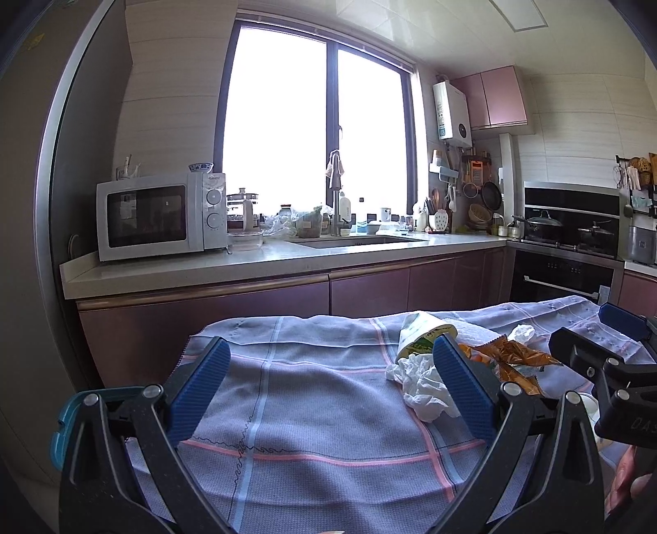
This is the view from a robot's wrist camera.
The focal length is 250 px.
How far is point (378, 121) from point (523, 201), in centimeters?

about 138.0 centimeters

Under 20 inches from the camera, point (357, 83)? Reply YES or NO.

NO

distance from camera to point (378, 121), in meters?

about 1.604 meters

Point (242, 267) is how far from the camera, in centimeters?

about 59.6 centimeters

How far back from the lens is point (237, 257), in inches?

about 26.3 inches

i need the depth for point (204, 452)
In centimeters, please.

about 15.3 centimeters

